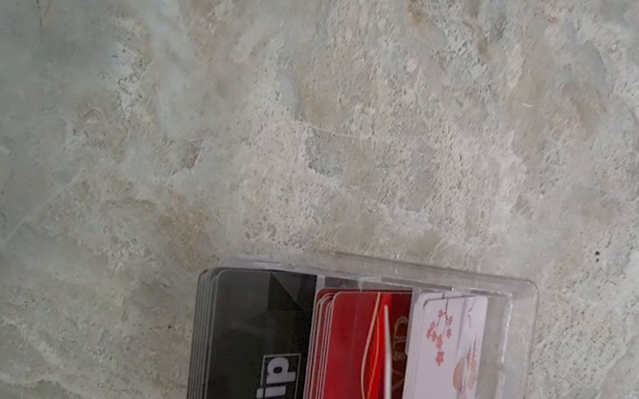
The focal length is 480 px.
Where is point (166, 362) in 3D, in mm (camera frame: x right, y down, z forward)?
(-73, 76, 242)

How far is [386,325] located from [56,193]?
185mm

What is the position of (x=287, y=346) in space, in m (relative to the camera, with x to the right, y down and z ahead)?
(-0.011, 0.050, 0.172)

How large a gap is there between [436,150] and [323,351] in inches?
4.01

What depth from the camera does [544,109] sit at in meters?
0.20

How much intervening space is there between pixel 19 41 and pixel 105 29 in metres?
0.05

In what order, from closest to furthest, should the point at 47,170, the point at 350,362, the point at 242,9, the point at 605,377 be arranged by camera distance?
1. the point at 350,362
2. the point at 605,377
3. the point at 242,9
4. the point at 47,170

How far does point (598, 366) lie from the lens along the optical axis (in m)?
0.19

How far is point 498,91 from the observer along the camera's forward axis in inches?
8.22

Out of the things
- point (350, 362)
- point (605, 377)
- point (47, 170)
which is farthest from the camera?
point (47, 170)

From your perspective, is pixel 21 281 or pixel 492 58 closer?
pixel 492 58

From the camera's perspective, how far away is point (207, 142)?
0.798ft

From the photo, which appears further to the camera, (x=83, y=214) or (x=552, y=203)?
(x=83, y=214)

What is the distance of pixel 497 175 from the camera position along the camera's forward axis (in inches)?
8.12

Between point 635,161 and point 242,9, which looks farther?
point 242,9

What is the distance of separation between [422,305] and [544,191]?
0.09 m

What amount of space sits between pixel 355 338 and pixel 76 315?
0.16 meters

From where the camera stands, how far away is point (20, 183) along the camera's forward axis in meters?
0.27

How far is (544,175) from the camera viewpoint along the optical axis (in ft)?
0.66

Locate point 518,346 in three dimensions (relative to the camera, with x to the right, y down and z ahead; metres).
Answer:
(0.088, 0.061, 0.197)

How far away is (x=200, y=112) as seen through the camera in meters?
0.24

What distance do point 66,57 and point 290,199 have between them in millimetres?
131

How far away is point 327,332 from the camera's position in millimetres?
157
